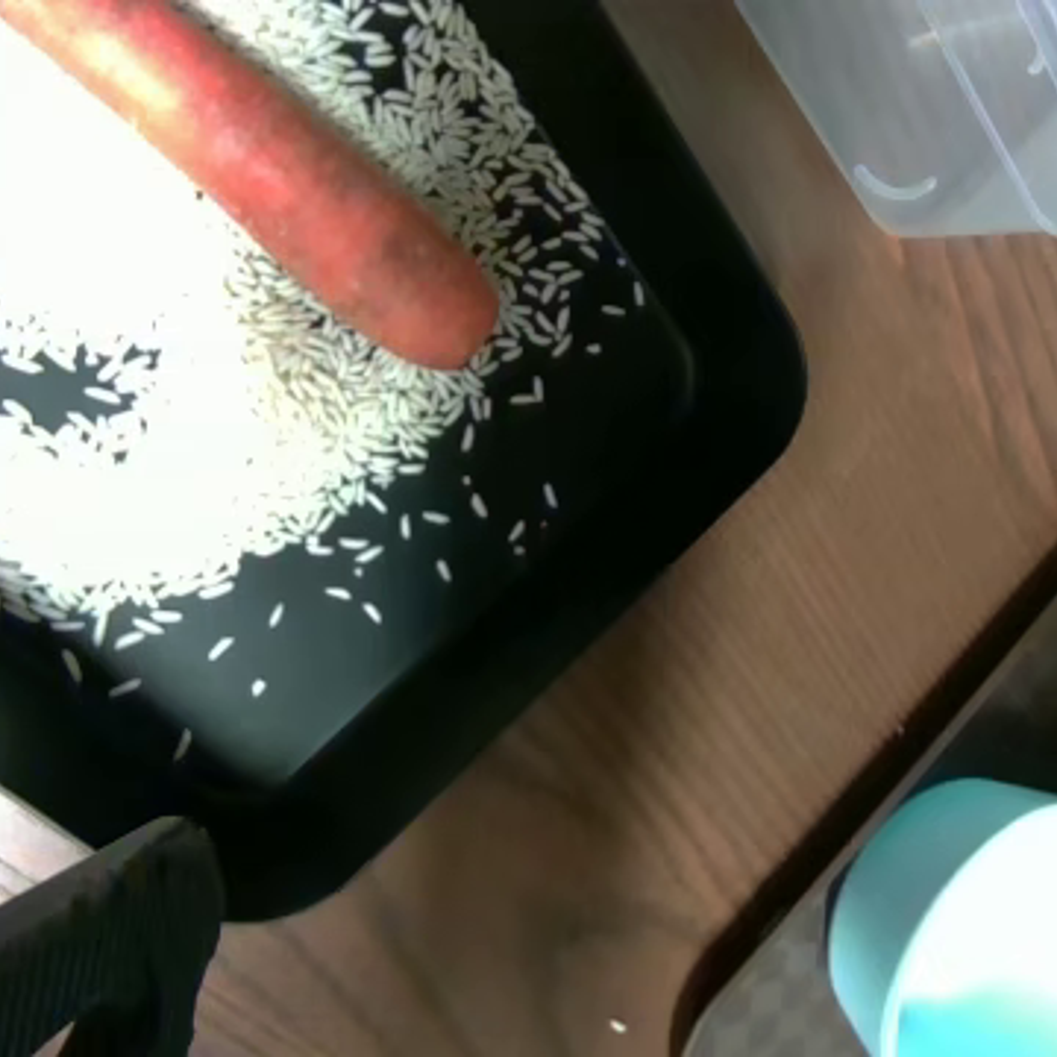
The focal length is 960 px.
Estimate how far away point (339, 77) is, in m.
0.21
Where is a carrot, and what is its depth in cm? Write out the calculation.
Position in the image: (342, 224)
Edges: (214, 197), (300, 101)
Span in pixels = sqrt((300 - 214)^2 + (197 - 101)^2) = 129 px
Real span ≈ 2.6 cm
Distance from the camera = focal length * real span / span in pixels = 960 * 2.6 / 129 = 19.3 cm
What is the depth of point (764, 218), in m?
0.27
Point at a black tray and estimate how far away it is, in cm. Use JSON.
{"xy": [306, 788], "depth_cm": 23.1}
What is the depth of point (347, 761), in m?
0.23
